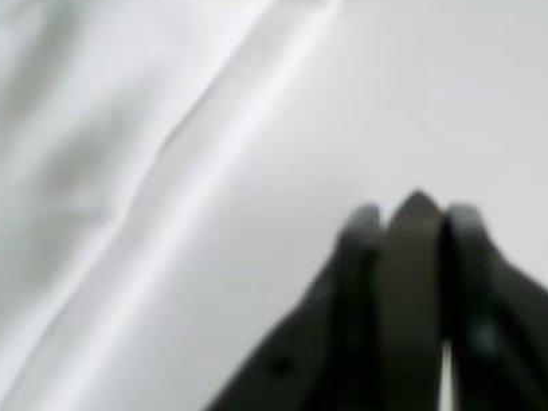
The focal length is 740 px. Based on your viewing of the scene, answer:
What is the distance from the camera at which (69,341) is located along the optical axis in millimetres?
176

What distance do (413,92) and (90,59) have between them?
8.6 centimetres

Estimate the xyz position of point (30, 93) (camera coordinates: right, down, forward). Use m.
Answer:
(-0.060, -0.028, 0.212)

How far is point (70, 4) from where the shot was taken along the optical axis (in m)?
0.22

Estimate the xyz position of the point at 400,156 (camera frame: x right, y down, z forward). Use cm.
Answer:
(3.0, -1.1, 17.1)

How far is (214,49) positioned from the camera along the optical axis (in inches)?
7.88

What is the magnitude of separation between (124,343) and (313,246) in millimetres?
47

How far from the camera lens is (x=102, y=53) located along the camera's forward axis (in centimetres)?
21.1

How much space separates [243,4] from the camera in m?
0.20

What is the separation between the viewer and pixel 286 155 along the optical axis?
0.18 metres

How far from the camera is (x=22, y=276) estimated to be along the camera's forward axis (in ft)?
0.61

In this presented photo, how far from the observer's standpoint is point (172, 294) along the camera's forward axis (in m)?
0.17

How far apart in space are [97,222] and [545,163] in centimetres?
10.6

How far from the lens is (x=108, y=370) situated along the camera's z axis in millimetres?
170

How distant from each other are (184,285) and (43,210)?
0.142 feet

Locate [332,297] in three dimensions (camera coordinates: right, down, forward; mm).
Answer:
(8, 12, 96)
